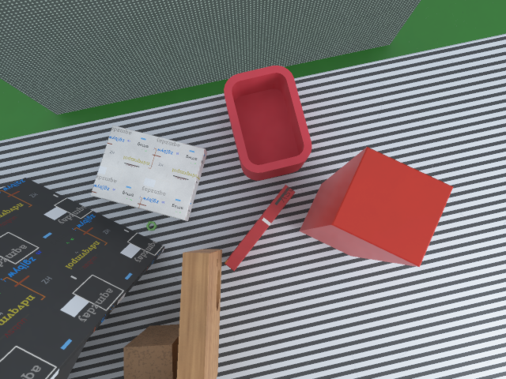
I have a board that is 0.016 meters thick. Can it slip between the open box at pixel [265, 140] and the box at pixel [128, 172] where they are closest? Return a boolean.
True
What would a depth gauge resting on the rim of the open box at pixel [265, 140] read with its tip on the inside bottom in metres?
0.043 meters
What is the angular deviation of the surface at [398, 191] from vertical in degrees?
90 degrees
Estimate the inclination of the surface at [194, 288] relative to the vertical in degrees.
90 degrees
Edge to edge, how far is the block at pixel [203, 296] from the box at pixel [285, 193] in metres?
0.005 meters
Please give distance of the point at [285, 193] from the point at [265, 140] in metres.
0.073 meters
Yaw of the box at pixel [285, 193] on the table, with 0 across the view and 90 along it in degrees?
52 degrees
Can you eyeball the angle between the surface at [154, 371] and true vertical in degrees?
90 degrees
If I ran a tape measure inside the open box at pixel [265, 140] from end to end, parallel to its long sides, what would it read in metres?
0.091 meters
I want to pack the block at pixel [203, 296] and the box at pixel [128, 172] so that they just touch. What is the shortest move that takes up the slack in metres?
0.035 meters
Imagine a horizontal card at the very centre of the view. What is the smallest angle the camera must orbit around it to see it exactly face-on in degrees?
8 degrees
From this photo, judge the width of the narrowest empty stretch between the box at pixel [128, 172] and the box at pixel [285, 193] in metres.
0.061 meters
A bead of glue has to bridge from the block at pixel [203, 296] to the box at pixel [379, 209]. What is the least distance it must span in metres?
0.088 meters
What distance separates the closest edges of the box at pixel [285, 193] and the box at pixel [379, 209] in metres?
0.024 meters
